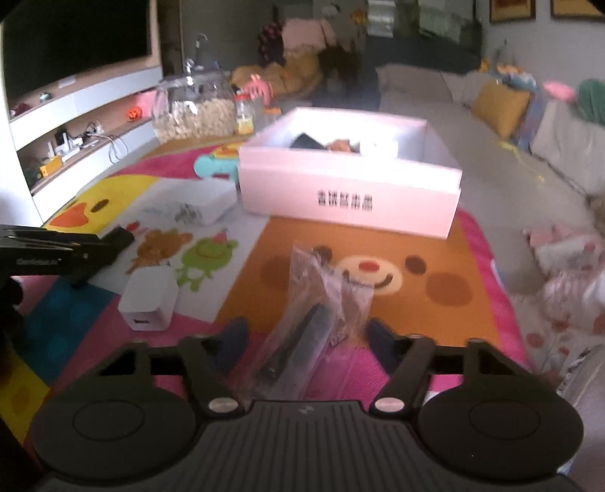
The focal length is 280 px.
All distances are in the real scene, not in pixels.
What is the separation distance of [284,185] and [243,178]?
40mm

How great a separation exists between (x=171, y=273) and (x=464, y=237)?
257 mm

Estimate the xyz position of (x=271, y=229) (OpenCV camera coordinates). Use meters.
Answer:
(-0.032, -0.024, 0.252)

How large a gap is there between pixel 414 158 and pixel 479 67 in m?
2.15

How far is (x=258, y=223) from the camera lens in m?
0.26

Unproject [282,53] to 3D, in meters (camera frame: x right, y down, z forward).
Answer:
(-0.225, -1.828, 2.067)

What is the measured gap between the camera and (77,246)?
0.17m

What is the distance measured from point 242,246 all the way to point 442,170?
178 millimetres

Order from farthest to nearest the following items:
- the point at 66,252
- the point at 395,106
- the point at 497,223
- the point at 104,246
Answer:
the point at 395,106, the point at 497,223, the point at 104,246, the point at 66,252

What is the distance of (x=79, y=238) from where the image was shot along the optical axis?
205 mm

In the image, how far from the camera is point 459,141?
771 millimetres

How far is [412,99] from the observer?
1.40 m

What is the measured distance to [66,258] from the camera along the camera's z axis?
0.15 m

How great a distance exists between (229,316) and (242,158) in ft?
0.46

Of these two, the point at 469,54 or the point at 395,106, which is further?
the point at 469,54

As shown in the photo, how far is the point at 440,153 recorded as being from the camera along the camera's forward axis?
260mm

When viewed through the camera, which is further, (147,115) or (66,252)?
(147,115)

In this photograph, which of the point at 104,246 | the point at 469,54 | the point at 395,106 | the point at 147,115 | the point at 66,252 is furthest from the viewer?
the point at 147,115

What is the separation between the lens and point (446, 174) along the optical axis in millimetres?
202

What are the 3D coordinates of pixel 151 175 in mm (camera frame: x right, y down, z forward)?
(-229, -119, 357)

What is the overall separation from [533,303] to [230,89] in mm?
899

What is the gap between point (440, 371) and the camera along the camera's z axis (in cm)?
8.3

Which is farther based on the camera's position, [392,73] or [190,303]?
[392,73]
